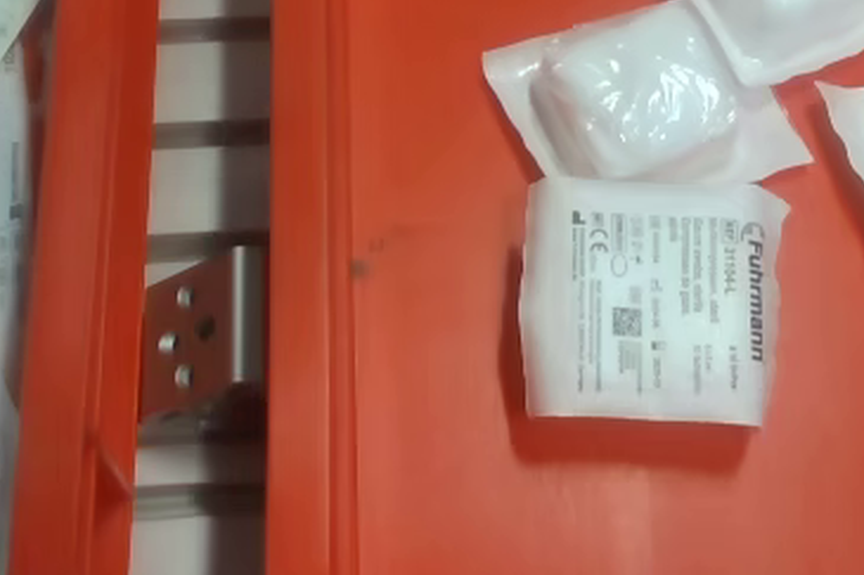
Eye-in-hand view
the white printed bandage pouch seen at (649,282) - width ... 7.3 cm
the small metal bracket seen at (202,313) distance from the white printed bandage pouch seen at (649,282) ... 12.7 cm
